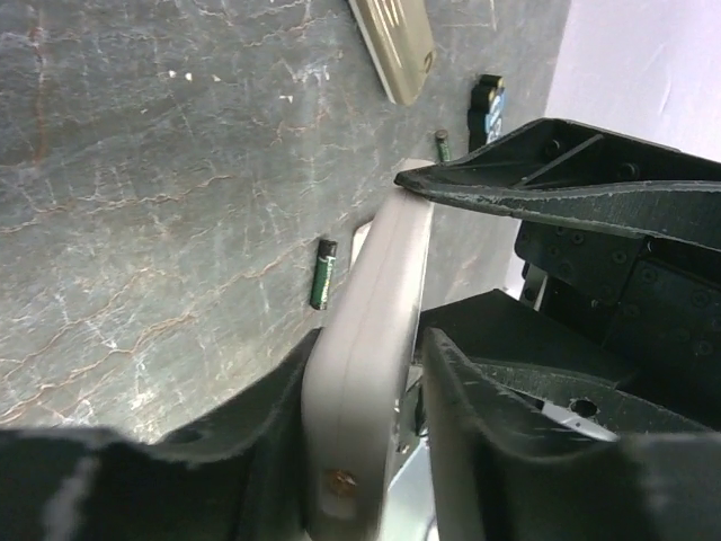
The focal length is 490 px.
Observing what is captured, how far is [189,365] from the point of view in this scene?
22.6cm

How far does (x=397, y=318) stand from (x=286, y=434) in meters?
0.040

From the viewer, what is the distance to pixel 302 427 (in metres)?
0.079

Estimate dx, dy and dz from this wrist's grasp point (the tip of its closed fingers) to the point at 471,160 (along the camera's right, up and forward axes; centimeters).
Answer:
(3.4, 5.7, 1.7)

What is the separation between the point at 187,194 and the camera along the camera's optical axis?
0.197m

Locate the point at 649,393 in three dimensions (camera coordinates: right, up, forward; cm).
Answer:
(10.1, -4.3, 16.5)

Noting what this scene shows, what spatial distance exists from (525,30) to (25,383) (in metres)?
0.569

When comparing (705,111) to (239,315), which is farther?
(705,111)

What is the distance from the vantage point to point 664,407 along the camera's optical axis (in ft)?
0.522

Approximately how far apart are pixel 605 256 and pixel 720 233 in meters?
0.048

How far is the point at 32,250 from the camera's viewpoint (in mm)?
152

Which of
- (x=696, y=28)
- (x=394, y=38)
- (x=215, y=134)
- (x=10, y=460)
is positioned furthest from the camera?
(x=696, y=28)

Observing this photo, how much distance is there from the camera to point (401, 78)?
28.6 centimetres

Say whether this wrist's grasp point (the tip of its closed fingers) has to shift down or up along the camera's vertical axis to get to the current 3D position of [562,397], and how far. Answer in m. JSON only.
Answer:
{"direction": "down", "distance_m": 0.026}

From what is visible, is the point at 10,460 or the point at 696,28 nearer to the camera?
the point at 10,460

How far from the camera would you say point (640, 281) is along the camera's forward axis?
0.173 meters

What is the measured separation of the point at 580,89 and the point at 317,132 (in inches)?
25.70

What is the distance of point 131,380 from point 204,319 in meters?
0.040

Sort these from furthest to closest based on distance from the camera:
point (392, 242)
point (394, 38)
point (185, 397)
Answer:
point (394, 38), point (185, 397), point (392, 242)

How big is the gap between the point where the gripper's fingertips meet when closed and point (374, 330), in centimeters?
5.1

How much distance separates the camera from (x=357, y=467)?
0.299 ft

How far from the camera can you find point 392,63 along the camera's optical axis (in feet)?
0.905

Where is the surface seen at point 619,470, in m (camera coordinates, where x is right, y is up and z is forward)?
(0.018, -0.014, 0.033)

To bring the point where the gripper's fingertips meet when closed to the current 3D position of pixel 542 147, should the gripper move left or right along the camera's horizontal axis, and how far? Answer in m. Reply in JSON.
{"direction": "right", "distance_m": 0.065}

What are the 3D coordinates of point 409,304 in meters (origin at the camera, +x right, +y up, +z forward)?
(0.011, -0.008, 0.109)

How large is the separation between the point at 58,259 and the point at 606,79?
801mm

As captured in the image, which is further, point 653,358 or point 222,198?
point 222,198
